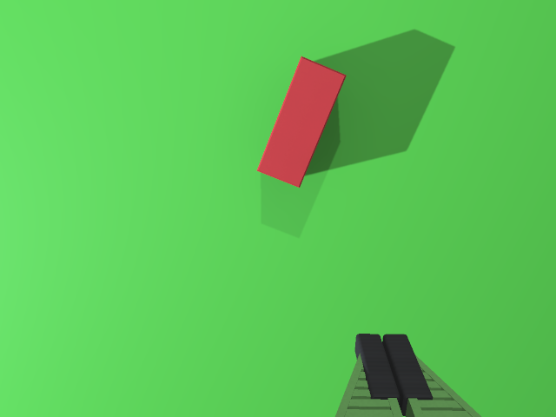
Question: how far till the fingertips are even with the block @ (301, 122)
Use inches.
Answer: 3.5 inches.

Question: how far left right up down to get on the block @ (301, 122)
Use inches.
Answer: 1.0 inches to the left / 2.3 inches up.

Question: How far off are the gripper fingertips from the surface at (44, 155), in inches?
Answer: 8.4 inches.

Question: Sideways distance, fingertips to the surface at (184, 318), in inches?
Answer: 3.8 inches to the left.

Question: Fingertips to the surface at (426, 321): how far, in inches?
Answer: 5.5 inches.

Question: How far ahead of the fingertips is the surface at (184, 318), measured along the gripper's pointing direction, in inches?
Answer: 4.1 inches.

